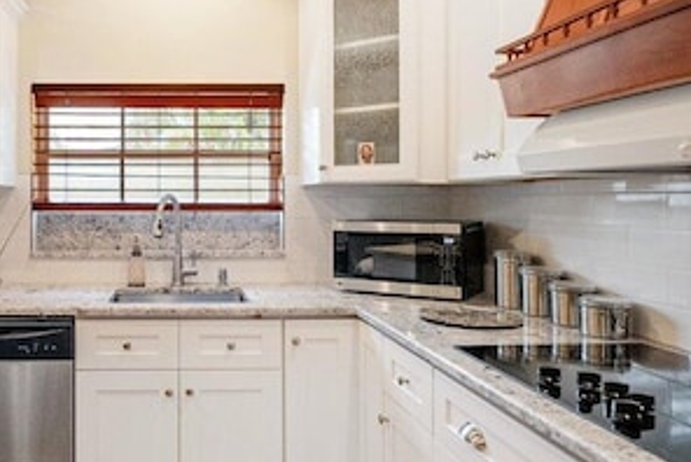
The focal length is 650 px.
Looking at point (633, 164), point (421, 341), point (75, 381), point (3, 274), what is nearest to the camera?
point (633, 164)

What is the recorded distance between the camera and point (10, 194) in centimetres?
291

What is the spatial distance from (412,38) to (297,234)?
1107 mm

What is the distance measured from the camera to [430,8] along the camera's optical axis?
104 inches

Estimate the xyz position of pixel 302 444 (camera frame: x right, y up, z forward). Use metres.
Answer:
(-0.19, -0.83, 2.65)

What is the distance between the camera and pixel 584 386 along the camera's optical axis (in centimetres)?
161

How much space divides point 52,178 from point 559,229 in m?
2.21

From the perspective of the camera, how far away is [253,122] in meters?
3.21

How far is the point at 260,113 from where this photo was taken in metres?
3.22

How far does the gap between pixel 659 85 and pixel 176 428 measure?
196cm

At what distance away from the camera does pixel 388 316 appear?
8.00 ft

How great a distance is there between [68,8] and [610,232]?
8.14 ft

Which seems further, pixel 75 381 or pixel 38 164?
pixel 38 164

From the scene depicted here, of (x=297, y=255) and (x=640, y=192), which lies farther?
(x=297, y=255)

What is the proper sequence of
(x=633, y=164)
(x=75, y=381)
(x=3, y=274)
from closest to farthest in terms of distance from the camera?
(x=633, y=164)
(x=75, y=381)
(x=3, y=274)

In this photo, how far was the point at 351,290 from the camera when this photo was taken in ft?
9.70

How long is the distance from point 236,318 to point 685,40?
1714 mm

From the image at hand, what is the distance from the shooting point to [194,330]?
250cm

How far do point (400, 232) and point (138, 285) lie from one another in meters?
1.20

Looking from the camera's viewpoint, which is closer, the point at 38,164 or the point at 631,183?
the point at 631,183

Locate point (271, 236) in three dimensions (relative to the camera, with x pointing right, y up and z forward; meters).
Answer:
(-0.38, -0.03, 3.26)

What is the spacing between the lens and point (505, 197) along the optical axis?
2.93 metres

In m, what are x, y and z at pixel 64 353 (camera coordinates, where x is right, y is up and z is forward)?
(-1.08, -0.48, 2.37)
